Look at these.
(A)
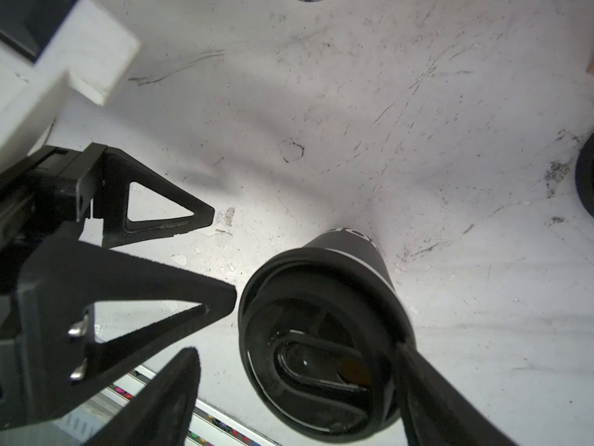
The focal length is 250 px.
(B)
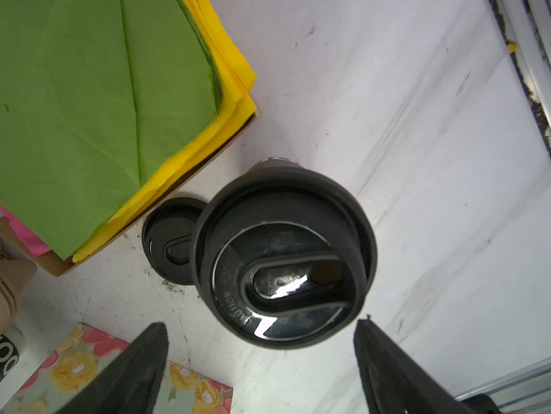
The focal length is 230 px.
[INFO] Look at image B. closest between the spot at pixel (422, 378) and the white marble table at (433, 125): spot at pixel (422, 378)
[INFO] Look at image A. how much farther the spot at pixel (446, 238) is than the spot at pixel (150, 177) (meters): 0.047
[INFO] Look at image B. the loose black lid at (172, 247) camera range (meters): 0.216
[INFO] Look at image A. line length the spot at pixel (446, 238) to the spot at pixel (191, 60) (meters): 0.280
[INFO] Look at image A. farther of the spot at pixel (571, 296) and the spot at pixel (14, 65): spot at pixel (571, 296)
